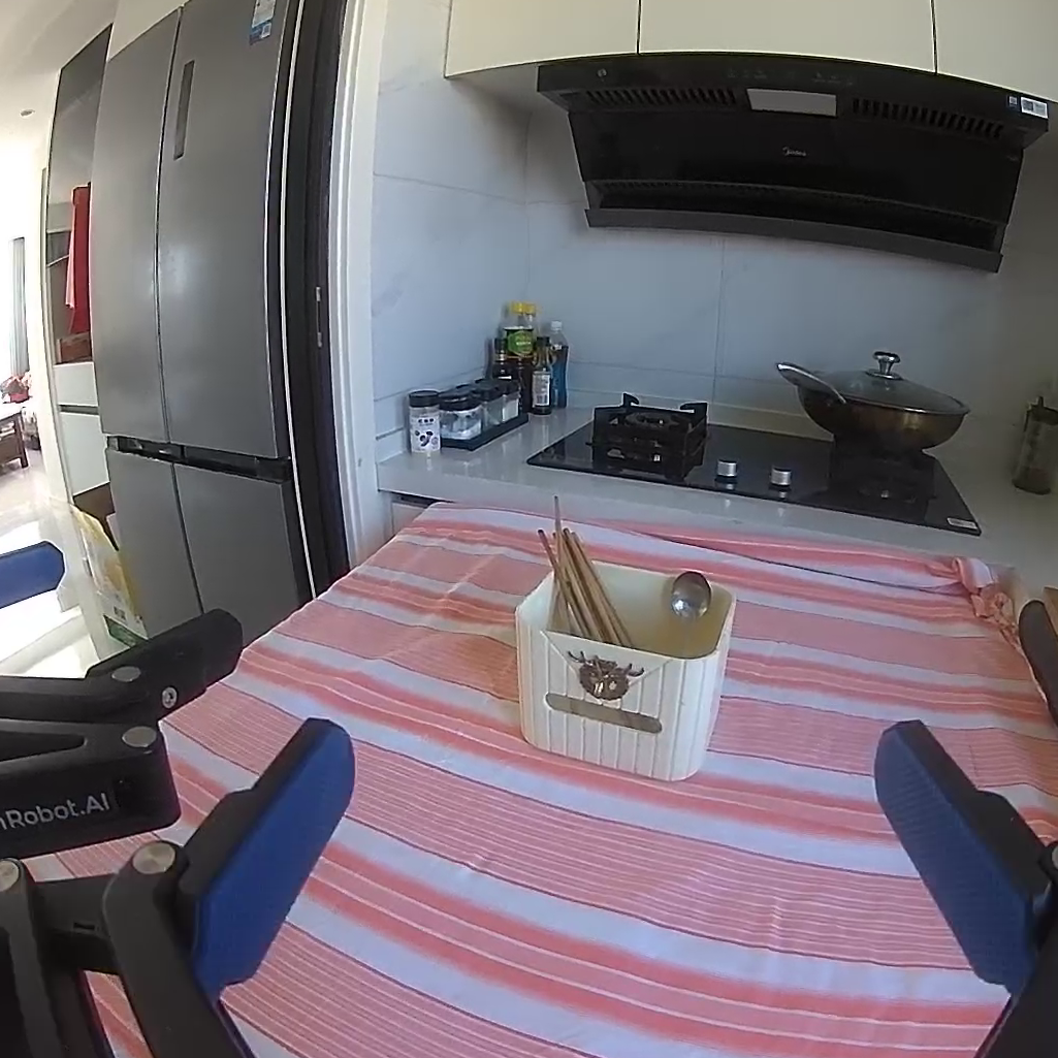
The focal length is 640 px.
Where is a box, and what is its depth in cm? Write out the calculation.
Location: (597, 703)
Endpoints: (518, 649), (720, 687)
Span in the image = √((720 - 518)² + (687 - 649)²) = 206 px
Real span ≈ 15.6 cm
Distance from the camera = focal length · real span / span in the image = 640 · 15.6 / 206 = 48.5 cm
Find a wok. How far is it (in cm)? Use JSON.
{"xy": [877, 410], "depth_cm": 91.0}
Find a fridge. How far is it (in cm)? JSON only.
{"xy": [189, 125], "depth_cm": 85.9}
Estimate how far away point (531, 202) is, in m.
1.34
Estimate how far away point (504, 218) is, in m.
1.28
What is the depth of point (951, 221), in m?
0.99
